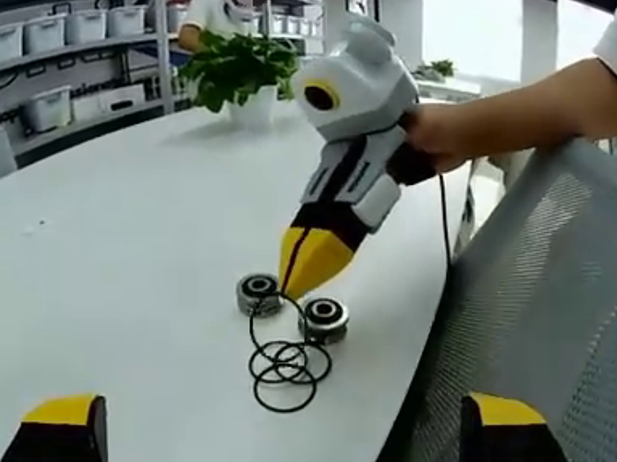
Which has the larger depth value, the point at (26, 184) or the metal wheel at (324, 322)?
=> point at (26, 184)
Which has the larger depth value, the point at (318, 367) or the point at (62, 12)?
=> point at (62, 12)
Which has the larger depth value, the point at (197, 78) or the point at (379, 239)?
=> point at (197, 78)
From this vantage point, how far off is the point at (361, 158) (millimeters)?
=> 228
